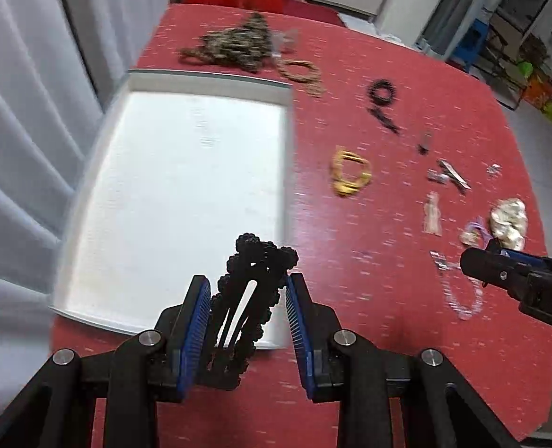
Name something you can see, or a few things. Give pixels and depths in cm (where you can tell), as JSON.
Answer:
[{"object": "black beaded clip", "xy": [245, 301]}, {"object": "white tray", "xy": [178, 187], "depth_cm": 28.6}]

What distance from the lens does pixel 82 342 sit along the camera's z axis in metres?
0.218

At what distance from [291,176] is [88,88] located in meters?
0.456

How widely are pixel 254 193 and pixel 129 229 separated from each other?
5.18 inches

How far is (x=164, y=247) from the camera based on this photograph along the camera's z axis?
26.3 centimetres

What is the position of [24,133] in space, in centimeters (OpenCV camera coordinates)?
(-34.6, -12.3, 28.0)

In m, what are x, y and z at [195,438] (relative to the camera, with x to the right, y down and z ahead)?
(-0.068, 0.199, 0.209)

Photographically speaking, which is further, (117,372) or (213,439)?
(213,439)

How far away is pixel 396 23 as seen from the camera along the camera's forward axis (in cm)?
136.0

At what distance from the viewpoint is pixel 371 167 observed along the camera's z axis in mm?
348

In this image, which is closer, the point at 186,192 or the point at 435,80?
the point at 186,192

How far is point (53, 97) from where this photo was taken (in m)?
0.360

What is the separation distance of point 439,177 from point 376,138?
106 mm

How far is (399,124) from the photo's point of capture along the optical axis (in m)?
0.390

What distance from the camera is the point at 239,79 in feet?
1.050

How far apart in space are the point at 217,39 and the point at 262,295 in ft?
1.217

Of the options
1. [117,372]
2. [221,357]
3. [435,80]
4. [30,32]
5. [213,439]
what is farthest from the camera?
[435,80]

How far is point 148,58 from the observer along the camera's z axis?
353 mm
